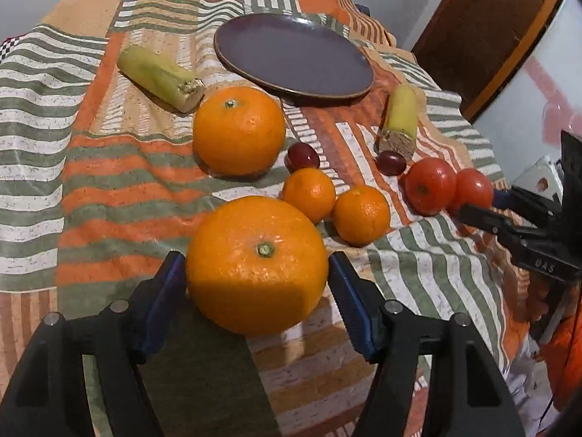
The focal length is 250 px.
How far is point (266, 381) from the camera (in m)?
0.097
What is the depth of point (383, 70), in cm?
30.2
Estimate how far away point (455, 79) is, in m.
1.412
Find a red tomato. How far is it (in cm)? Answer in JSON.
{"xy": [431, 176], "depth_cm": 15.9}
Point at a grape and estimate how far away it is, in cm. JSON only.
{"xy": [302, 156], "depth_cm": 16.9}
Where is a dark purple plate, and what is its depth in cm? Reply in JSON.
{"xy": [293, 55], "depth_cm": 27.4}
